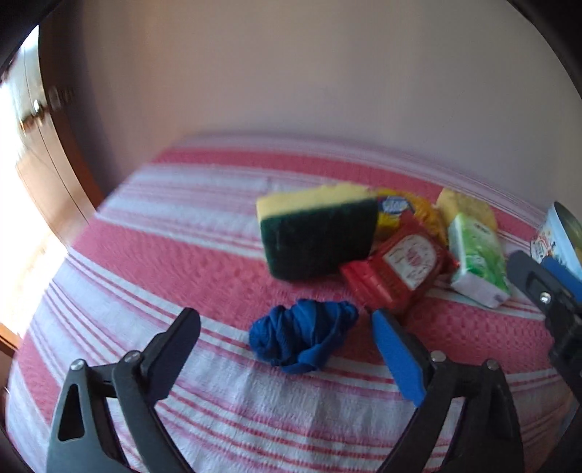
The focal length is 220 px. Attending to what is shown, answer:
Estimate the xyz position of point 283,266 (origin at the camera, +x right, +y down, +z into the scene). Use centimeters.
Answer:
(-0.1, 0.9, 12.0)

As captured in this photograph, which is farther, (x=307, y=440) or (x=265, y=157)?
(x=265, y=157)

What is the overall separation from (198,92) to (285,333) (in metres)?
0.38

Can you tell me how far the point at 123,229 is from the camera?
18.7 cm

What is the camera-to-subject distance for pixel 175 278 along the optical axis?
14.6 centimetres

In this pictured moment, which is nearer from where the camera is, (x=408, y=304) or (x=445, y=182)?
(x=408, y=304)

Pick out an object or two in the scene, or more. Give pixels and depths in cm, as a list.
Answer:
- striped cloth (182, 255): 16.0 cm
- blue scrunchie (302, 337): 9.2 cm
- red packet (397, 269): 10.9 cm

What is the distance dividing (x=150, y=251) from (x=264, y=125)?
25.9cm

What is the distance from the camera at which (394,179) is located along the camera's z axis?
0.714ft

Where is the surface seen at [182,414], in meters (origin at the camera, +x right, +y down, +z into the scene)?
(-0.055, 0.088, 0.086)

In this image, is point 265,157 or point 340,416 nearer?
point 340,416

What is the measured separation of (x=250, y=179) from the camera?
0.736 feet

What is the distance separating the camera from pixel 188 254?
0.525ft

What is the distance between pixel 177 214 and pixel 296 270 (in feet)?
0.44

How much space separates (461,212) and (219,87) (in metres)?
0.36

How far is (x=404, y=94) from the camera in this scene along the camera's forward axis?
214 millimetres

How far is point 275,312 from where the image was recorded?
0.10 meters

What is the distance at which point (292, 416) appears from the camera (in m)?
0.09
